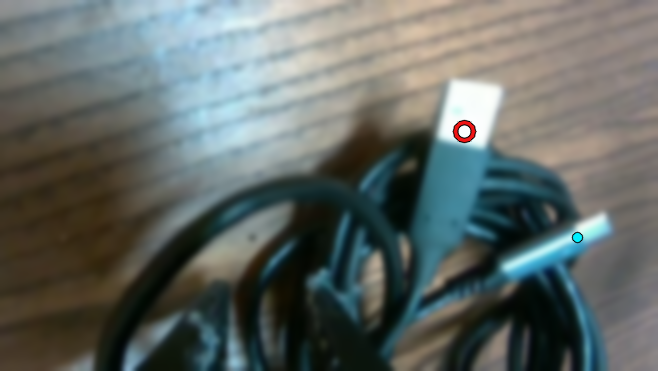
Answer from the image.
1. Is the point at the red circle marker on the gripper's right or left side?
right
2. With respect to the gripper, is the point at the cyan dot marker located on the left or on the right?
right
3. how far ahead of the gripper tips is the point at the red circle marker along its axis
approximately 1.4 centimetres
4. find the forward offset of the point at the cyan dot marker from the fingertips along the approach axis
approximately 1.6 centimetres
